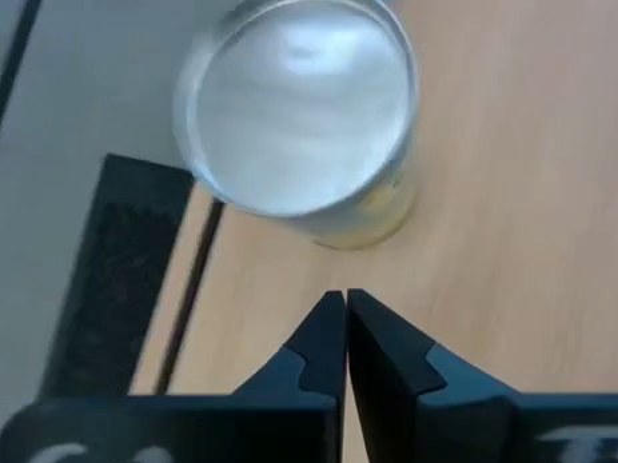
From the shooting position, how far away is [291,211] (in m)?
0.122

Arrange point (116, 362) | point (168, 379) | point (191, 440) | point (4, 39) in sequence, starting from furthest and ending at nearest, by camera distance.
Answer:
1. point (4, 39)
2. point (116, 362)
3. point (168, 379)
4. point (191, 440)

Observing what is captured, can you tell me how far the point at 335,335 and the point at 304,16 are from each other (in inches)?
3.17

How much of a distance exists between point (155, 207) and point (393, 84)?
21.74 inches

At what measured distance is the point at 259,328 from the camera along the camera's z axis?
0.208 metres

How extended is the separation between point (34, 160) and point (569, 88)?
1.537 m

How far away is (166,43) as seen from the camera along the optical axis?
1.274 metres

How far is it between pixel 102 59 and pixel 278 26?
4.790 feet

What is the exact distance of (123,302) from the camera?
0.605 m

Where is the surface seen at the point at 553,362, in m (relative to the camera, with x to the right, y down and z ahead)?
(0.099, 0.053, 0.174)

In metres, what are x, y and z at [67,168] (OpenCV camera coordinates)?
(-0.743, -0.193, 1.314)

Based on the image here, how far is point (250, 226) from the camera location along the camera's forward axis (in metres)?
0.216

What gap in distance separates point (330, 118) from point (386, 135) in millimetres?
16

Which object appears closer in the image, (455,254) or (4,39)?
(455,254)

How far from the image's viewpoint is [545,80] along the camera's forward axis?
0.617 ft

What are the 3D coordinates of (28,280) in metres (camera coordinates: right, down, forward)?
(-0.858, 0.151, 1.301)

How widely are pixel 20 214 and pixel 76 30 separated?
0.618m

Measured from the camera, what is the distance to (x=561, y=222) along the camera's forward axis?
0.180 m

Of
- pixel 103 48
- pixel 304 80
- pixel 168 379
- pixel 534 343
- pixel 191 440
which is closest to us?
pixel 191 440

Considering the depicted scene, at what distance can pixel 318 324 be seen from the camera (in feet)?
0.274

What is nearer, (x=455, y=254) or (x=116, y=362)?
(x=455, y=254)

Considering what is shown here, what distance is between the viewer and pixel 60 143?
1.334 m

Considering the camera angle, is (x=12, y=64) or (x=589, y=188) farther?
(x=12, y=64)
